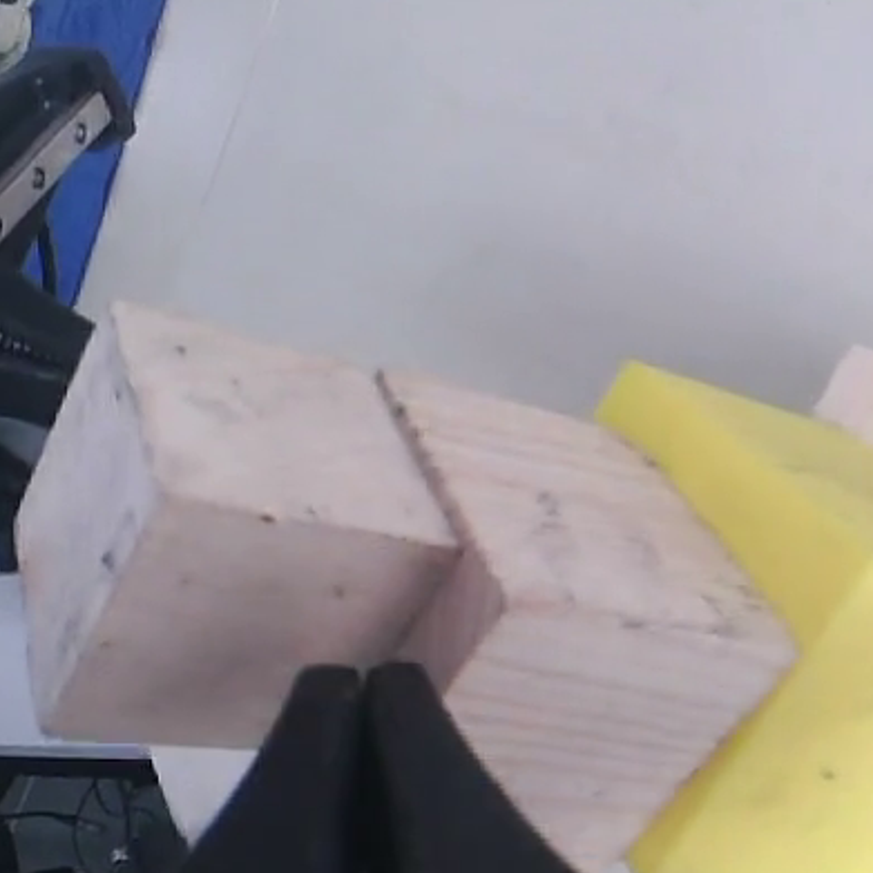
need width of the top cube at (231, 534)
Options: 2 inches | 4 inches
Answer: 2 inches
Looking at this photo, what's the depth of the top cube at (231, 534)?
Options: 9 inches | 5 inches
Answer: 5 inches
